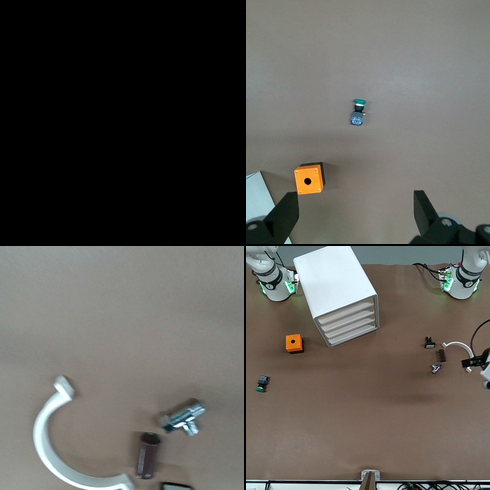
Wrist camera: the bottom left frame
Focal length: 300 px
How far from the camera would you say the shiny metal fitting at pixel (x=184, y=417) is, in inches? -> 15.4 inches
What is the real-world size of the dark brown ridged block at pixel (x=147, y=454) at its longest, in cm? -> 6.5 centimeters
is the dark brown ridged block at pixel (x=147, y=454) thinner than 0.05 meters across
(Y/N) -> Y
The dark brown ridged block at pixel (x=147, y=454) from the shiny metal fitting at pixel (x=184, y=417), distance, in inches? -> 2.8 inches
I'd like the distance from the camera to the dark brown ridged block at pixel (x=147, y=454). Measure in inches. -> 16.2 inches
